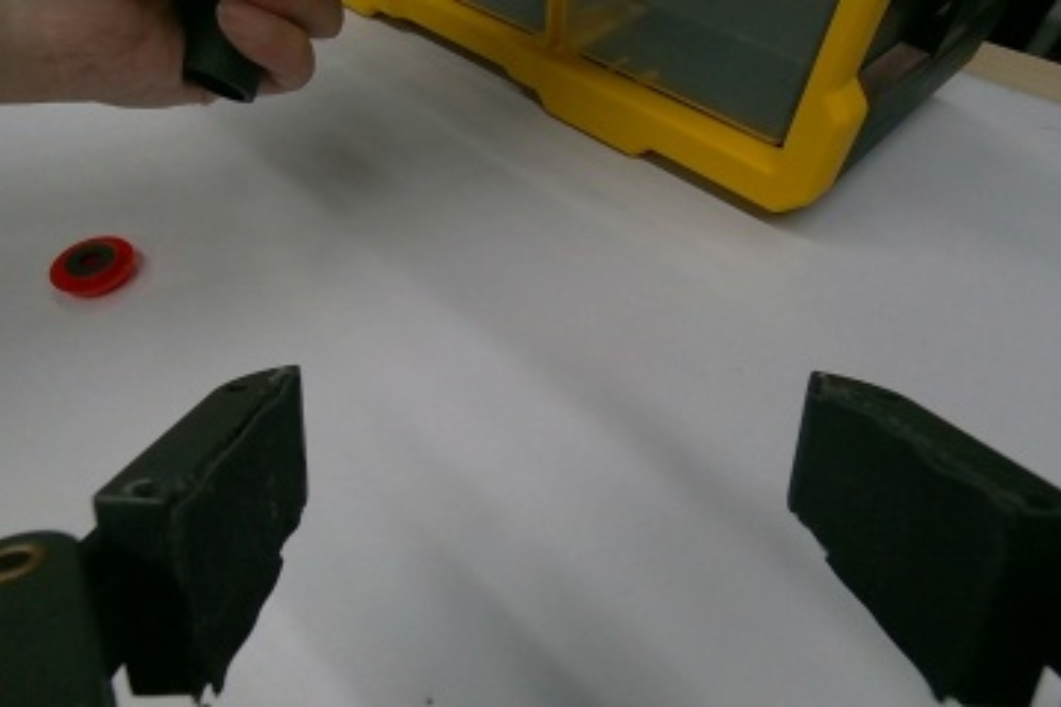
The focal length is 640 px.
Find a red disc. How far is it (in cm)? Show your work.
Pixel: (92, 269)
Opposite edges: (51, 266), (134, 266)
Size in pixels = 134 - 51 = 83 px
Physical size ≈ 3.0 cm
Distance from the camera = focal length × physical size / size in pixels = 640 × 3.0 / 83 = 23.1 cm
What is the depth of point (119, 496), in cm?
6.1
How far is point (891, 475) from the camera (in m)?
0.082
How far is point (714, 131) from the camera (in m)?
0.246
